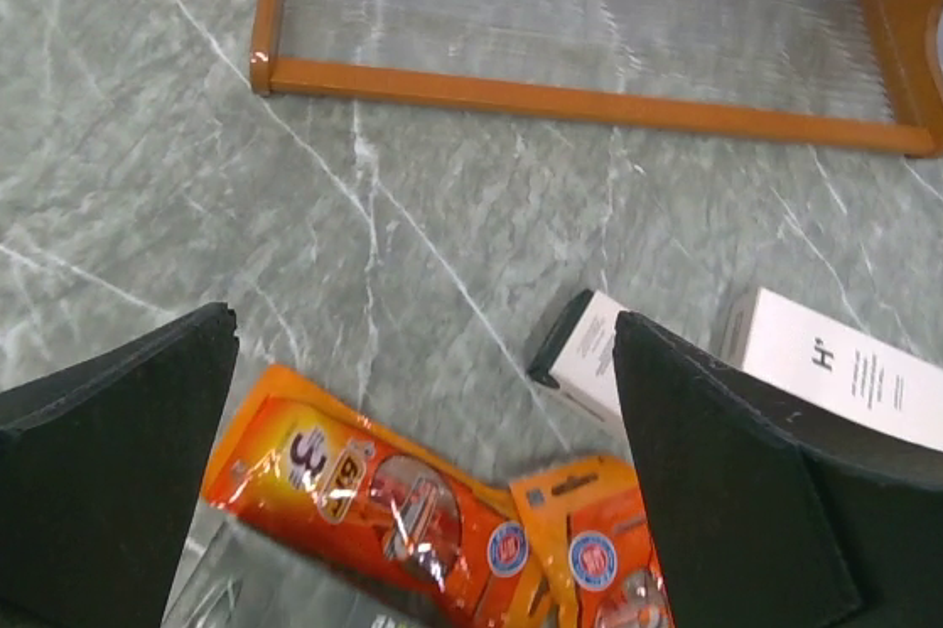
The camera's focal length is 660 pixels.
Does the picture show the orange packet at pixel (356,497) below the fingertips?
yes
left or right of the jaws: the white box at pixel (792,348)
right
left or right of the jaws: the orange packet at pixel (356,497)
left
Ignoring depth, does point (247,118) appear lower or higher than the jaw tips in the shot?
higher
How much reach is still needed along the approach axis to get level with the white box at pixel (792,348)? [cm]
11.6 cm
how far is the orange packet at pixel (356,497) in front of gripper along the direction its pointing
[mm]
26 mm
